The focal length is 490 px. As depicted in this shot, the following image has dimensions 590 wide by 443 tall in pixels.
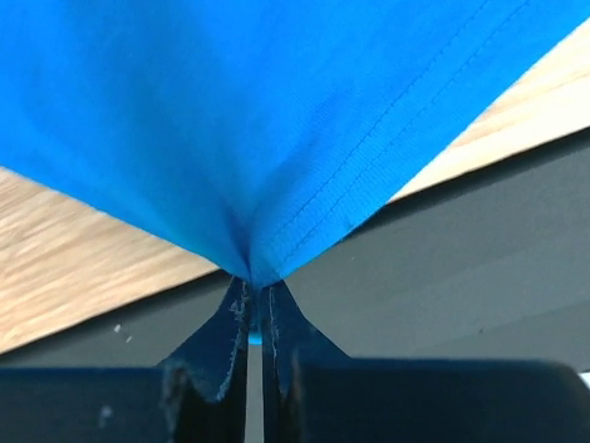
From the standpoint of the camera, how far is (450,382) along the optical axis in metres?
0.034

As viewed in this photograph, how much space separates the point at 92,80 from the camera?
0.113 m

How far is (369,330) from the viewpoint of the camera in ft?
0.578

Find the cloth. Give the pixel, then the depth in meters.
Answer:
[245,77], 0.115 meters

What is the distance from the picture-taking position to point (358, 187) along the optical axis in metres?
0.133

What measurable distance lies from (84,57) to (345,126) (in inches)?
2.50

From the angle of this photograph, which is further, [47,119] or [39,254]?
[39,254]

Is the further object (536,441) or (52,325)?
(52,325)

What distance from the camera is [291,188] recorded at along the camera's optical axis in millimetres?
133

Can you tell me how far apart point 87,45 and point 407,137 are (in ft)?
0.259

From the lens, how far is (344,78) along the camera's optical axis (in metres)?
0.117

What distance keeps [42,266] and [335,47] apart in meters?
0.112

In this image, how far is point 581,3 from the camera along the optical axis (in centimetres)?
10.8

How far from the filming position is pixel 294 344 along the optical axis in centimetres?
9.4

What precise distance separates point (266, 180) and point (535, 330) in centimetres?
11.7

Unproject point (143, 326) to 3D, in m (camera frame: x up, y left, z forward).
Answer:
(-0.037, 0.053, 0.171)

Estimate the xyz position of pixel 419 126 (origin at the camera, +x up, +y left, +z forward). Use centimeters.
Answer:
(2.4, -3.1, 12.4)
